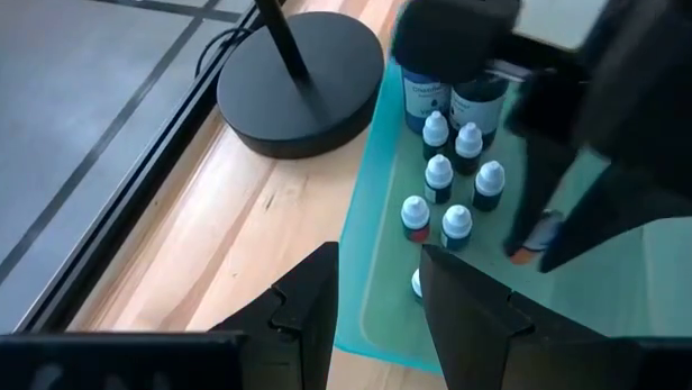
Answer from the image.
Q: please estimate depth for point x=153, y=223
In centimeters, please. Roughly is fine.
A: Looks like 31cm.
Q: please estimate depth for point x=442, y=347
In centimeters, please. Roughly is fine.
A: Looks like 9cm.
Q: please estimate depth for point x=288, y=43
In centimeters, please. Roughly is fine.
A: Looks like 29cm.
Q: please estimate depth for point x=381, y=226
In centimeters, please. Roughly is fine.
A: Looks like 27cm.
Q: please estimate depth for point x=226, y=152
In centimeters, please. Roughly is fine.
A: Looks like 33cm.
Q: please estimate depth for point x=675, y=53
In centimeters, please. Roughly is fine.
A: Looks like 7cm.
